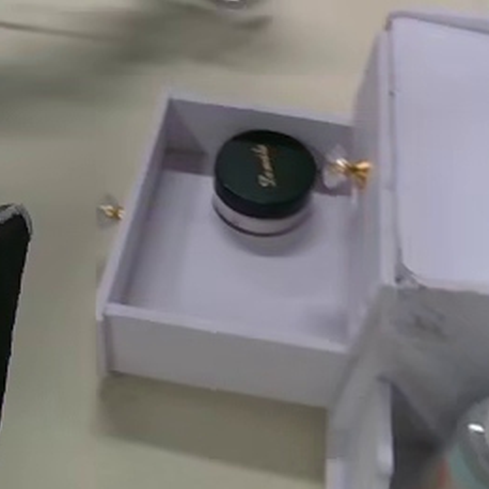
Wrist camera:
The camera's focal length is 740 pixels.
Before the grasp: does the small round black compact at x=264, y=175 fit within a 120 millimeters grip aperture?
yes

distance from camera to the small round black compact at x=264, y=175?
Roughly 37.4 centimeters from the viewpoint.

